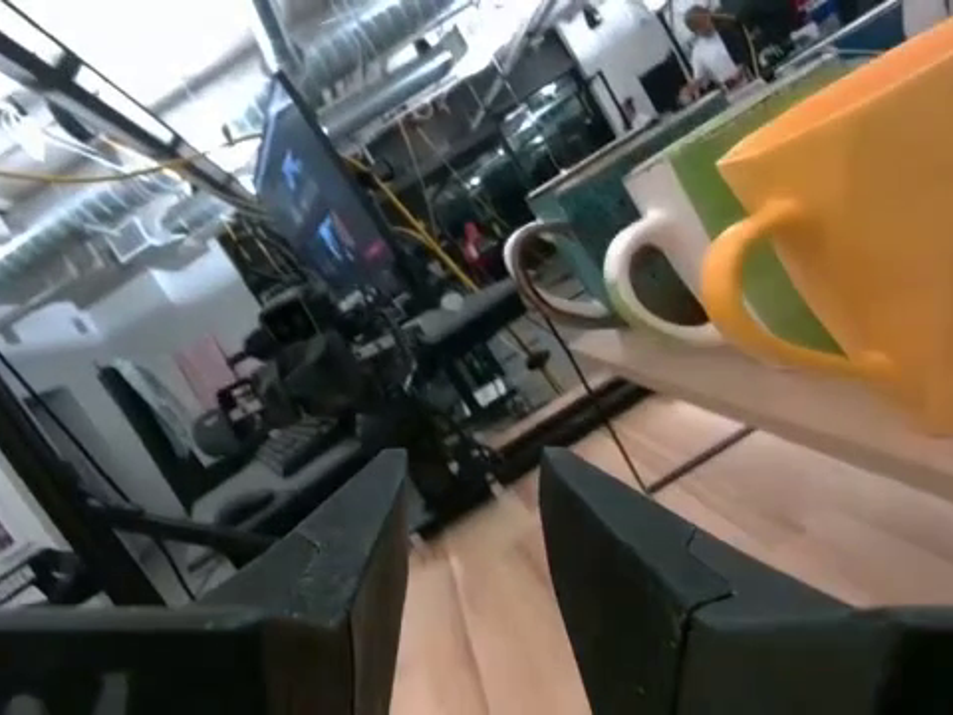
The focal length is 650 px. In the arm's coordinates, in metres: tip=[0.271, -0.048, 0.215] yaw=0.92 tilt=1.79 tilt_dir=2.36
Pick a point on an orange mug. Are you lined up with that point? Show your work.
Orange mug: at (940, 259)
Where the gripper would land if it went straight down: below the picture
Gap right in the picture ≈ 0.121 m
Gap up in the picture ≈ 0.053 m
Picture right, in the arm's axes = (cos(yaw), sin(yaw)) = (cos(0.92), sin(0.92)) = (0.606, 0.796)
Picture up, in the arm's axes = (-sin(yaw), cos(yaw)) = (-0.796, 0.606)
Move = gap right · picture right + gap up · picture up = 0.121 · (0.606, 0.796) + 0.053 · (-0.796, 0.606) = (0.031, 0.128) m
Goal = tip + move = (0.271, -0.048) + (0.031, 0.128) = (0.302, 0.080) m
Distance to move = √(0.031² + 0.128²) = 0.132 m
Lined up (within 0.02 m)? 0.132 ≥ 0.02, so no
